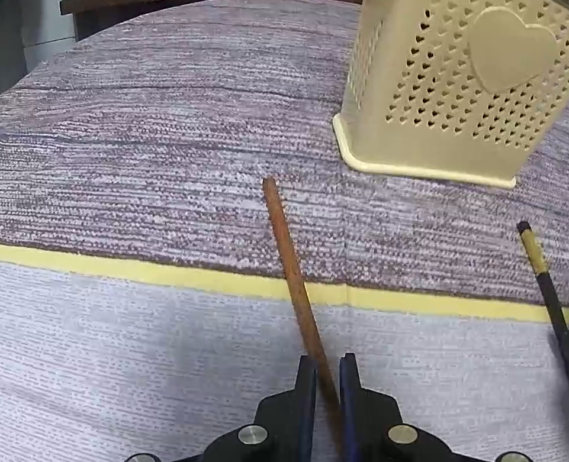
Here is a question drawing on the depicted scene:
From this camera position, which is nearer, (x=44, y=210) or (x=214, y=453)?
(x=214, y=453)

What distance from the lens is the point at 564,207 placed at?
0.225 metres

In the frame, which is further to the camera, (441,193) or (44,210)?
(441,193)

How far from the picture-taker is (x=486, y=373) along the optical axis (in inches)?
5.28

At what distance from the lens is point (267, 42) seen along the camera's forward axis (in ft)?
1.103

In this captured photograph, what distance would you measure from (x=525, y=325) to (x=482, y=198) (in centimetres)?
9.3

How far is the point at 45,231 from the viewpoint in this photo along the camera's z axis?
16.3 cm

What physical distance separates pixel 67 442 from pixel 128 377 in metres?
0.038

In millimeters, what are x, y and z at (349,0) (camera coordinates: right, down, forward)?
(113, -467, 613)

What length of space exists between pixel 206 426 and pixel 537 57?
9.16 inches

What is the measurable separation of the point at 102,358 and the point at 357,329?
0.106 metres

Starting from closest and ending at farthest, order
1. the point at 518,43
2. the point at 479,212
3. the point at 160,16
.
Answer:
the point at 518,43, the point at 479,212, the point at 160,16

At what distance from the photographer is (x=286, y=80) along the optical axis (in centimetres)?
28.2

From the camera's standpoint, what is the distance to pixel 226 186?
0.193 meters

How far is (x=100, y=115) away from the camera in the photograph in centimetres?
23.0

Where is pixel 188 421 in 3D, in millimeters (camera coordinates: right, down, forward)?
(-36, 67, 115)

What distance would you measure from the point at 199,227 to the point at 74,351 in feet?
0.271

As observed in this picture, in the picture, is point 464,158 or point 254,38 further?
point 254,38

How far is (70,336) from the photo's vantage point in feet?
0.425

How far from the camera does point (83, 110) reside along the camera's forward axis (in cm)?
23.4

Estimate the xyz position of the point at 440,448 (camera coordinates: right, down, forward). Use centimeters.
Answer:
(3.3, 4.7, 6.3)

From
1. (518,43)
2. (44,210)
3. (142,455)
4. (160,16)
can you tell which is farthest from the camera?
(160,16)

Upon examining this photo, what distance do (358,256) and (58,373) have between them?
0.145m
